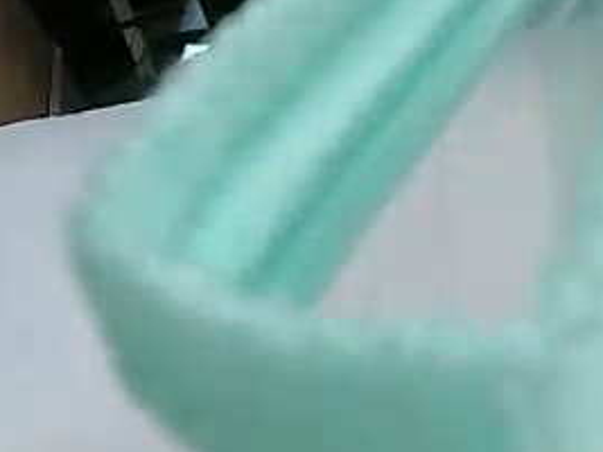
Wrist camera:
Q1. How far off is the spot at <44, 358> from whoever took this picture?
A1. Approx. 363 millimeters

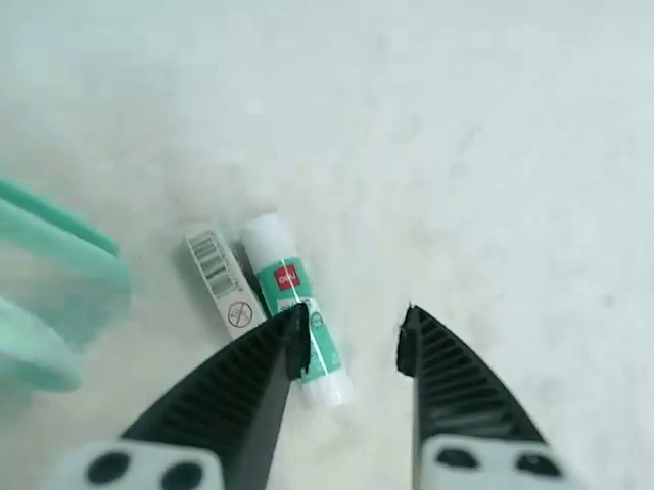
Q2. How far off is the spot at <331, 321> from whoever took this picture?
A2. Approx. 198 millimeters

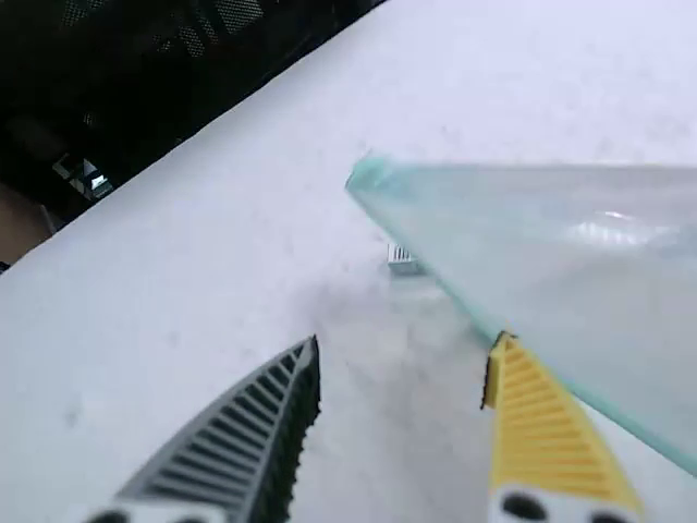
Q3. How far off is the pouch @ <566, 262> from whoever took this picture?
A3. Approx. 271 millimeters

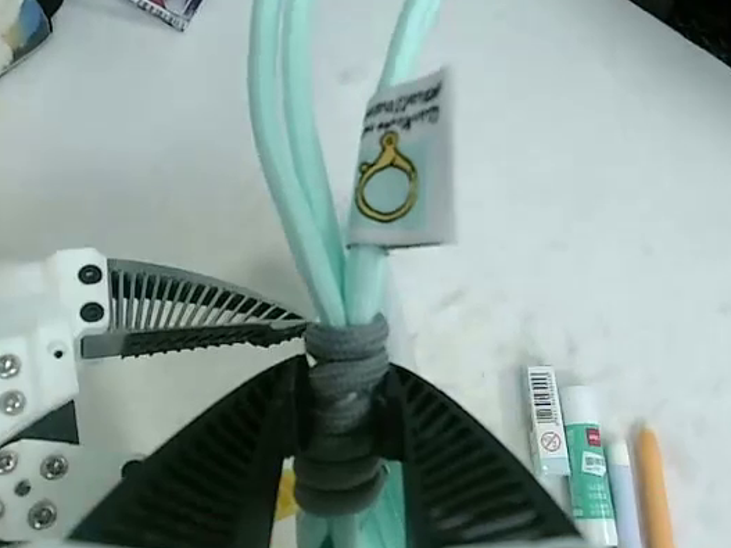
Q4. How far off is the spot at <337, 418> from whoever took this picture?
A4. Approx. 127 millimeters

